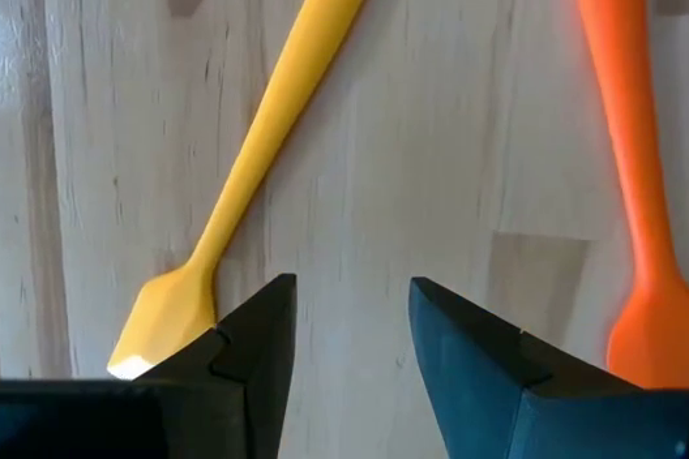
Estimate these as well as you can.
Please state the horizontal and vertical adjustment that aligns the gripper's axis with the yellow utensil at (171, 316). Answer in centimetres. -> It's 6.9 centimetres left and 3.9 centimetres down.
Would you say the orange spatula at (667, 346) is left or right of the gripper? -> Right, judging by the image.
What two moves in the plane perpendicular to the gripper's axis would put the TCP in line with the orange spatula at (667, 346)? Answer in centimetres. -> Move 10.3 centimetres right and 2.6 centimetres down.
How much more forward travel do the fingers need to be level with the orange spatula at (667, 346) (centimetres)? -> Close to 1.6 centimetres.
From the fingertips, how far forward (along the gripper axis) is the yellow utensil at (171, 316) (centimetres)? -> Around 5.6 centimetres to go.
